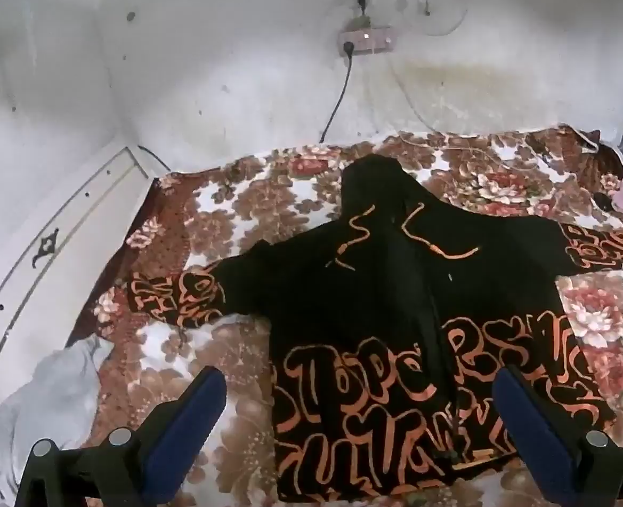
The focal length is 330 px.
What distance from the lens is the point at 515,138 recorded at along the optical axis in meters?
1.026

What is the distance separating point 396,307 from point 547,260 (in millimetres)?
421

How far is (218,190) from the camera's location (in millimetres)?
1144

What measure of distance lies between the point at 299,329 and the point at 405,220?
426mm

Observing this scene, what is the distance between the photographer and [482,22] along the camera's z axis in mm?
813

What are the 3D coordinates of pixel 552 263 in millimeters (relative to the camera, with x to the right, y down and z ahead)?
(592, 16, 648)

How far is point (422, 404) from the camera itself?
1.526ft

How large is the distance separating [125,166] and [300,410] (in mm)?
1177

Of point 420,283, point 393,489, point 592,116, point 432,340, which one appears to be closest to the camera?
point 393,489

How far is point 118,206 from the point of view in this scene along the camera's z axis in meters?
1.069

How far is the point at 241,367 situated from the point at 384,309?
0.311 m

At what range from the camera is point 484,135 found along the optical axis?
3.484ft

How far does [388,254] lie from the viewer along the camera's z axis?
30.42 inches

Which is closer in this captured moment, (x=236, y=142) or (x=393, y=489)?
(x=393, y=489)

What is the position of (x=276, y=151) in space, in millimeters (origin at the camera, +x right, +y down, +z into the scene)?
(-142, -394, 1230)

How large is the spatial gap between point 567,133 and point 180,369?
60.20 inches

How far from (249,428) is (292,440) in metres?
0.086

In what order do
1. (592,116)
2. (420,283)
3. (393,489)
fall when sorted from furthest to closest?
(592,116), (420,283), (393,489)

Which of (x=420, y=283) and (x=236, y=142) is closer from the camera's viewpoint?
(x=420, y=283)

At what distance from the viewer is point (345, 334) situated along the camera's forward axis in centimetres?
60.7

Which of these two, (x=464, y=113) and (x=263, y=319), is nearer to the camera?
(x=263, y=319)

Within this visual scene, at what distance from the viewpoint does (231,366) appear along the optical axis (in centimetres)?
61.3

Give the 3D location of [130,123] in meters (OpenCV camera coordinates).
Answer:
(-0.795, -0.561, 1.178)
